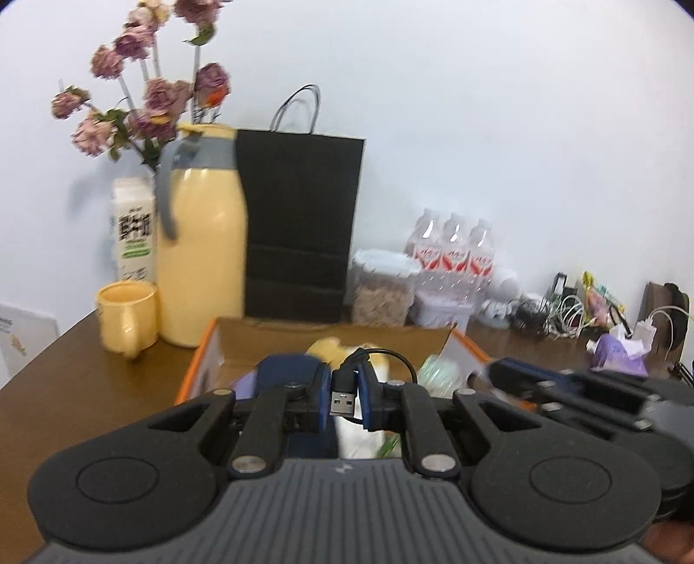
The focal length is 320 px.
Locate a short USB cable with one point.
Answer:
(343, 397)

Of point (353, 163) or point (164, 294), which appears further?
point (353, 163)

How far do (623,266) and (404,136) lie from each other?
795 millimetres

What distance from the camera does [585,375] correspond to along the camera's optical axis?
15.5 cm

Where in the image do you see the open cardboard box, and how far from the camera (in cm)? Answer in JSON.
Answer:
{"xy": [198, 369], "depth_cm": 27.9}

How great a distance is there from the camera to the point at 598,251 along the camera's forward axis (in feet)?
2.321

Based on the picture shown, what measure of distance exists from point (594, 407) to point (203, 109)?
1.688 feet

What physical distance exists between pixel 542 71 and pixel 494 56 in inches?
5.60

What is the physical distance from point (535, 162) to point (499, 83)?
0.660 ft

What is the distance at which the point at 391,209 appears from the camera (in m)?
0.645

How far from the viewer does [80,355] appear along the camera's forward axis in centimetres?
33.9

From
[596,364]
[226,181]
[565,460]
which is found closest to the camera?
[565,460]

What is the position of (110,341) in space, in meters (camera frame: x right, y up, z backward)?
(-0.329, -0.072, -0.362)

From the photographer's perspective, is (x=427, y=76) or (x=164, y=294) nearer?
(x=164, y=294)

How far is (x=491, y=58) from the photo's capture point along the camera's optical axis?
0.539 metres

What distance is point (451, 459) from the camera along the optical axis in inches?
2.40

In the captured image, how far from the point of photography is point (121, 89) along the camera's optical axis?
49.9 cm

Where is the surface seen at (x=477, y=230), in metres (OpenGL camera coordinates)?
(0.285, 0.128, -0.651)

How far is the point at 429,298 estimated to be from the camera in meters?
0.596
